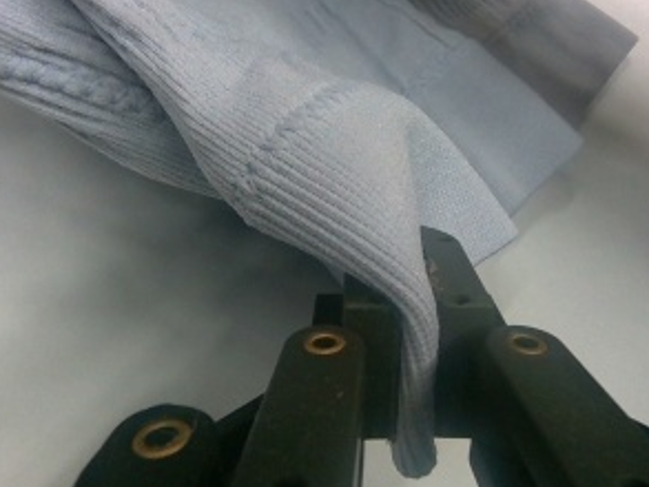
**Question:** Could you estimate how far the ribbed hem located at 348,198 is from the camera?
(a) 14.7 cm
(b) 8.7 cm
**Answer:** b

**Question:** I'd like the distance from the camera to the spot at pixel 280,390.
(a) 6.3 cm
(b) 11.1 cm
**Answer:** a

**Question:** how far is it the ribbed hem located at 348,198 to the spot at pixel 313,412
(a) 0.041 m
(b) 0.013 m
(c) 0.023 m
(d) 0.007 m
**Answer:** a

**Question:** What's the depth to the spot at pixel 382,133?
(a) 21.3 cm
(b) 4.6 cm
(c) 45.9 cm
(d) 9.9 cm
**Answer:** d

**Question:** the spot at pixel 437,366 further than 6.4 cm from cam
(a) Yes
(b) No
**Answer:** a

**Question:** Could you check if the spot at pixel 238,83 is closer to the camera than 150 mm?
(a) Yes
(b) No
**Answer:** a

